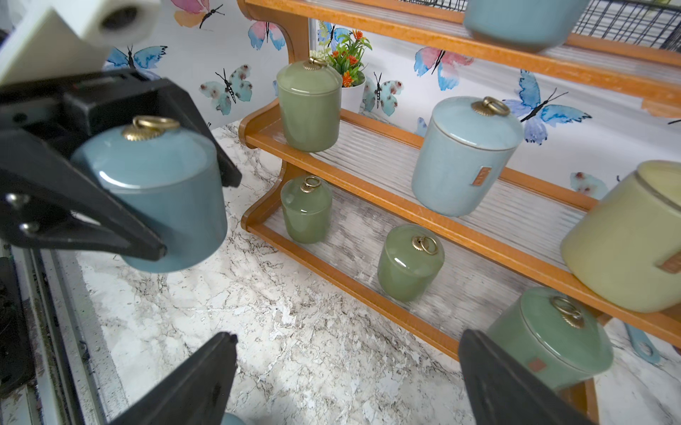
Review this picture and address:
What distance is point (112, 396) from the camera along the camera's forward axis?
0.262 metres

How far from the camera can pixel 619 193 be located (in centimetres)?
18.3

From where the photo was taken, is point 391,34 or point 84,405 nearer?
point 391,34

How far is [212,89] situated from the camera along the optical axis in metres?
0.616

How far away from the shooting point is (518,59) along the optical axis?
0.166m

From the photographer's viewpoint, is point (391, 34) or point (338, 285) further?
point (338, 285)

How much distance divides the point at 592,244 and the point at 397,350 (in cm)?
22.5

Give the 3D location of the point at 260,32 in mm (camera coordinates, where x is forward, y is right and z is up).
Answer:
(633, -219, 444)

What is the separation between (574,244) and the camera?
0.211 metres

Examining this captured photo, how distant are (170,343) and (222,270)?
99 millimetres

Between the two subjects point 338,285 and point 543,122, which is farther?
point 543,122

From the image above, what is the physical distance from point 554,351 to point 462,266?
0.177m

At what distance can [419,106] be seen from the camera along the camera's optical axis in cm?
60.5

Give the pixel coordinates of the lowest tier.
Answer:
(454, 346)

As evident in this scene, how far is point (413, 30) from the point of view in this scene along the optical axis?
7.39 inches

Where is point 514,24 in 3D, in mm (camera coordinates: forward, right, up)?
(158, 114, 116)

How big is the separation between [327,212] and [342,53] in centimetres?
39.1

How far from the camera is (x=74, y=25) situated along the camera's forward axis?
0.097 meters
